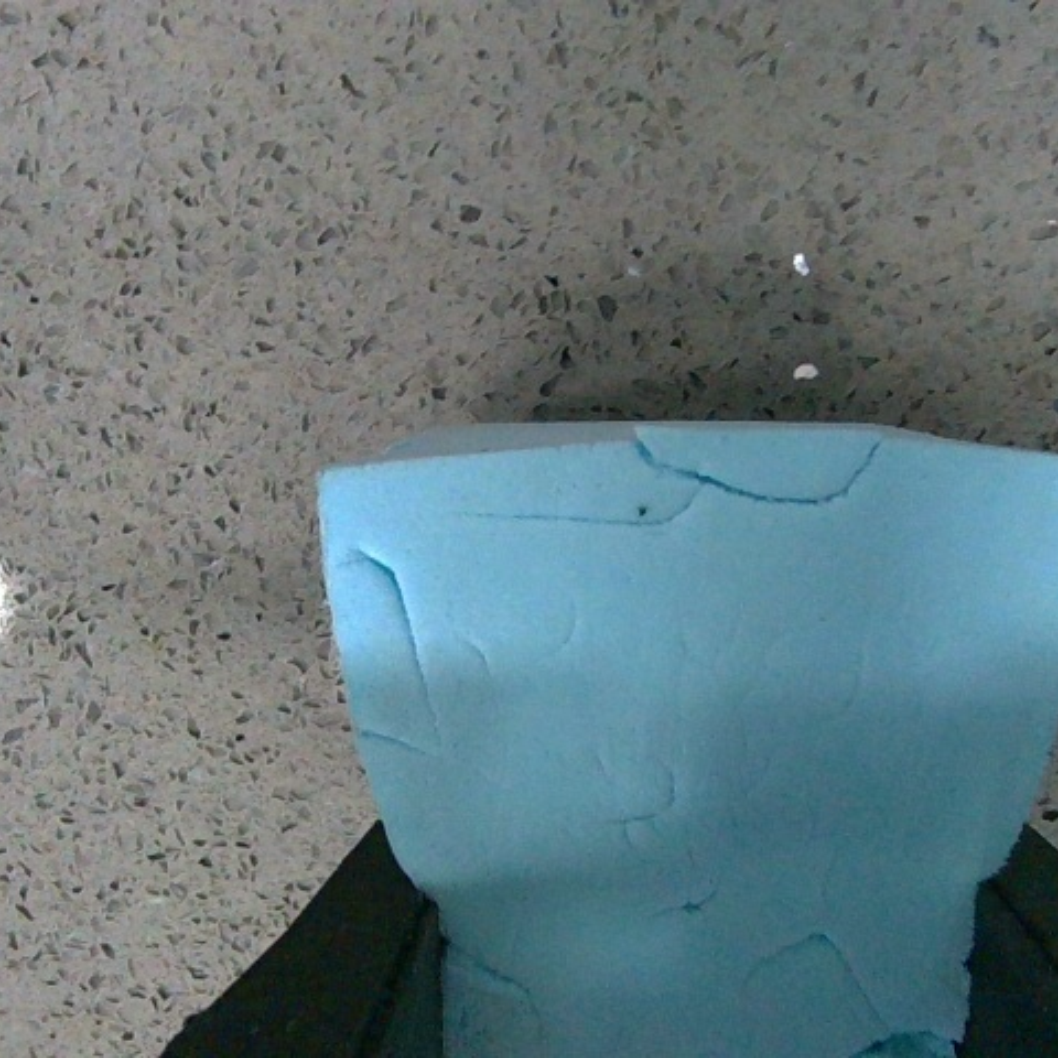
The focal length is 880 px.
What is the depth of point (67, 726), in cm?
14.6
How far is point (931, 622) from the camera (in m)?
0.067
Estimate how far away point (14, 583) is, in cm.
14.2
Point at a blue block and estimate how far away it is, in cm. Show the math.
Location: (708, 693)
Endpoints: (358, 740), (1052, 740)
Size in pixels = 1052 - 358 = 694 px
True size ~ 5.6 cm
Distance from the camera = focal length * true size / size in pixels = 880 * 5.6 / 694 = 7.1 cm
